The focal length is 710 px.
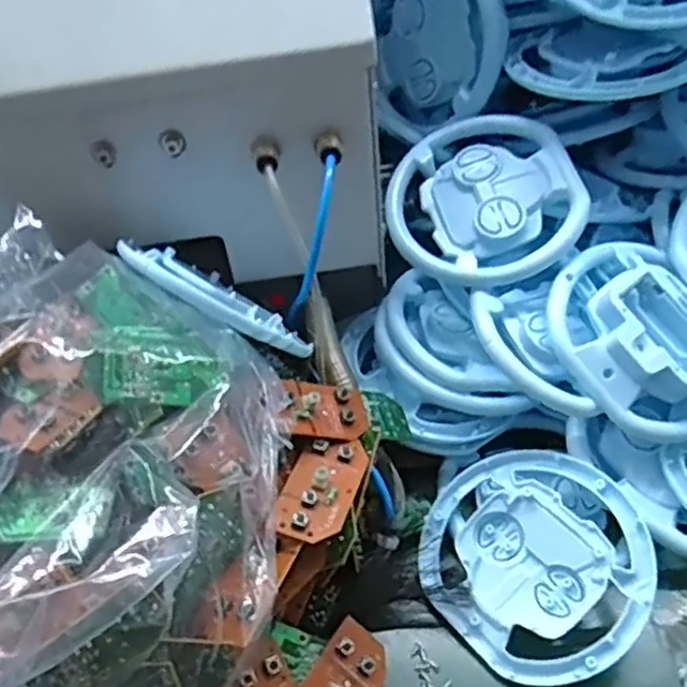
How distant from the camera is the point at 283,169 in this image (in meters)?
0.343

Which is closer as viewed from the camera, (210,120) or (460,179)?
(210,120)

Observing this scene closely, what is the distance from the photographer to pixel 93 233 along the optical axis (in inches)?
14.22

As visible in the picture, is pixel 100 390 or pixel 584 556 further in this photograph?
pixel 584 556

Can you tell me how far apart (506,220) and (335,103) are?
107 millimetres

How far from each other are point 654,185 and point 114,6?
0.310m

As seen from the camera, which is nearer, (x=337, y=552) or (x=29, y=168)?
(x=337, y=552)

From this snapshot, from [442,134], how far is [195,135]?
0.474 feet

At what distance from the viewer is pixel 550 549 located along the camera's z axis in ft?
1.096

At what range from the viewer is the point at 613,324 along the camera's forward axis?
34.3 centimetres

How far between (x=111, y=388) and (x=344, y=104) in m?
0.165

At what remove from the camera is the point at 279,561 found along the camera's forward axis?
0.276 meters

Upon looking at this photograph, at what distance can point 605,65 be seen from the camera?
36.6 centimetres

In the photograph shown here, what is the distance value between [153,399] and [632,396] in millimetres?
221

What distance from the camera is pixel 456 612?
335 millimetres

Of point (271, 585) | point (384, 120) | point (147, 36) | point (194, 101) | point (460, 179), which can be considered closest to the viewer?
point (271, 585)

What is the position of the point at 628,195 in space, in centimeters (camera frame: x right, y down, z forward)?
(17.2, -8.9, 43.8)

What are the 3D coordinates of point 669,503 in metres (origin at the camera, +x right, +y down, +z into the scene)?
(0.158, 0.078, 0.345)

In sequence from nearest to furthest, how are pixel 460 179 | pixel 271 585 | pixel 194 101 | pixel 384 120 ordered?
pixel 271 585 → pixel 194 101 → pixel 460 179 → pixel 384 120

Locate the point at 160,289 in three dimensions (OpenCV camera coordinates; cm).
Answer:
(-8.0, -2.3, 30.7)

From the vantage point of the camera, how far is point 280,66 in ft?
1.034

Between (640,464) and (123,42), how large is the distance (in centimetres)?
33.0

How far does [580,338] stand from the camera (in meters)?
0.362
